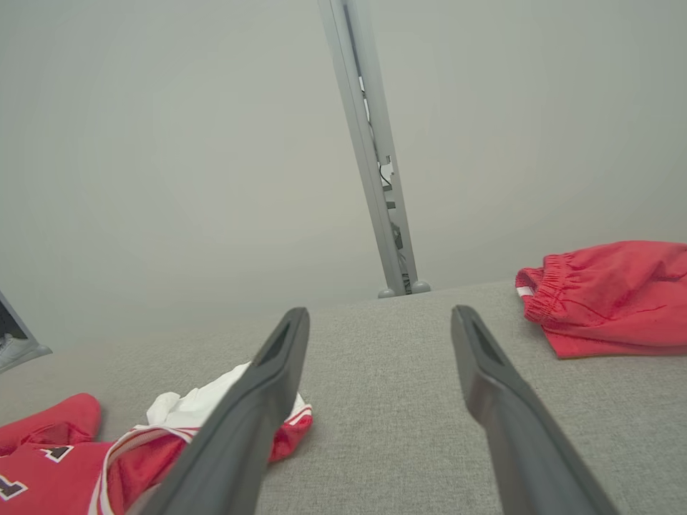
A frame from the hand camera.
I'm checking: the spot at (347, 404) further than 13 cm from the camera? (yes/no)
yes
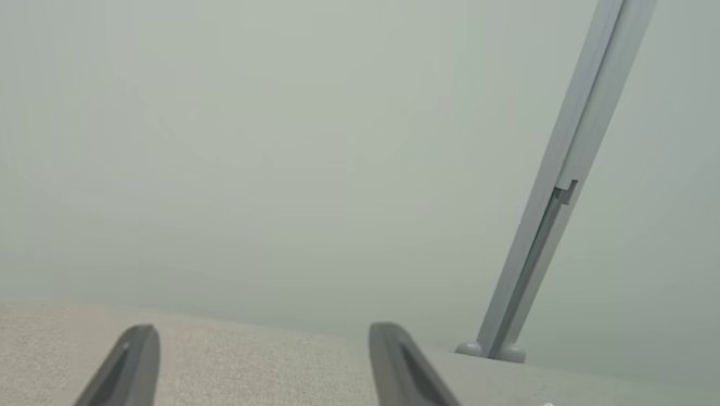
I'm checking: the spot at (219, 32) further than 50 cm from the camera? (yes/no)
yes
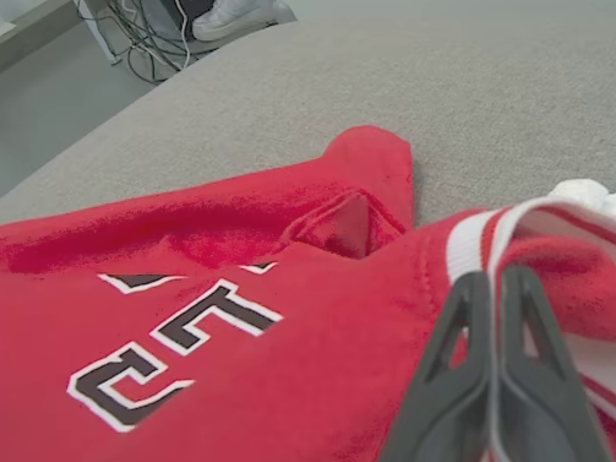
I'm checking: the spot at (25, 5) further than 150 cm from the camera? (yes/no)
yes
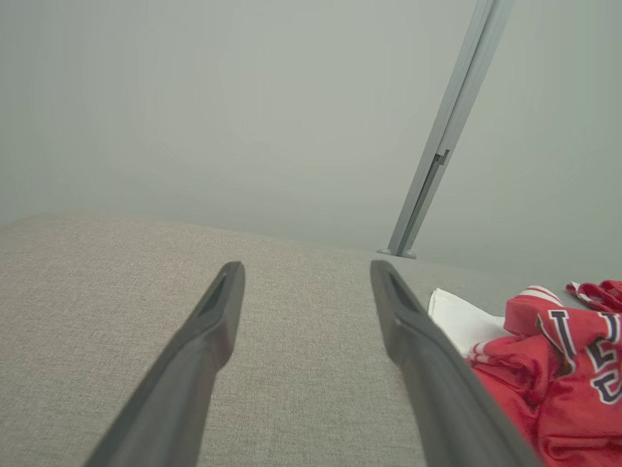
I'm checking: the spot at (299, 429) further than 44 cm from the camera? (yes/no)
no
